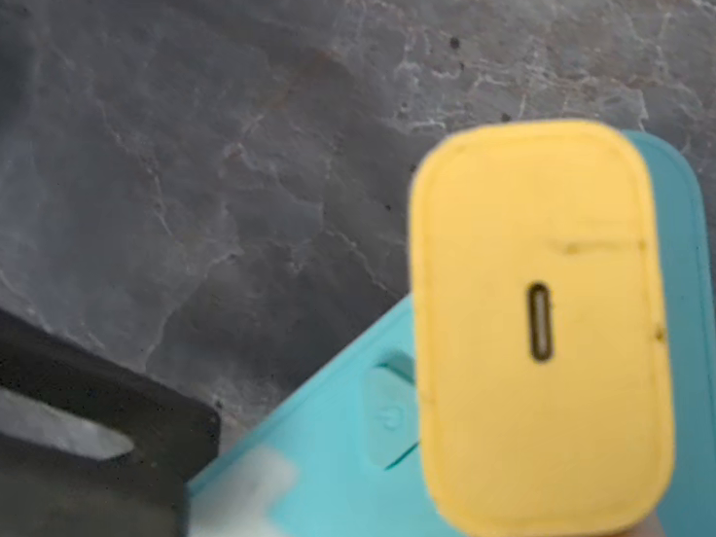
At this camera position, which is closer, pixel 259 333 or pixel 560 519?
pixel 560 519

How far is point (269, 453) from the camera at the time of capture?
0.403 ft

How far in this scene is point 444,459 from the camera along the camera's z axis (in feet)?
0.226

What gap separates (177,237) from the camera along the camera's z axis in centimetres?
19.0

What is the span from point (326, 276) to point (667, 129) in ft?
0.285

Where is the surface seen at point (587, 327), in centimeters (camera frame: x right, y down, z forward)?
(2.4, 0.6, 6.6)

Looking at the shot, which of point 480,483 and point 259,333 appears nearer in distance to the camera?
point 480,483

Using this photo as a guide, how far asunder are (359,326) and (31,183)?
10.6 centimetres

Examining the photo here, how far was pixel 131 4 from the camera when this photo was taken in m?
0.206

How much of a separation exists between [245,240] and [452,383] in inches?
4.63

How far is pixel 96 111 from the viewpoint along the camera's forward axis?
207 mm

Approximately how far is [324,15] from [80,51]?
74mm

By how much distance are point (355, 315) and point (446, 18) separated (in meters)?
0.070

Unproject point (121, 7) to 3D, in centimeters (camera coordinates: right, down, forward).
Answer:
(-5.9, -6.6, 20.7)

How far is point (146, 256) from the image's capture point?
7.65 inches

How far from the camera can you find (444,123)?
0.157 meters

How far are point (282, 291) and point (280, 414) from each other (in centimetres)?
5.5

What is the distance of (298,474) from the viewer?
119 millimetres

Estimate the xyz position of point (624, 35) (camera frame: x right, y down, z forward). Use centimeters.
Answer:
(5.9, -4.9, 13.8)

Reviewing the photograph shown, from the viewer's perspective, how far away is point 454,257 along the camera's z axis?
0.072m
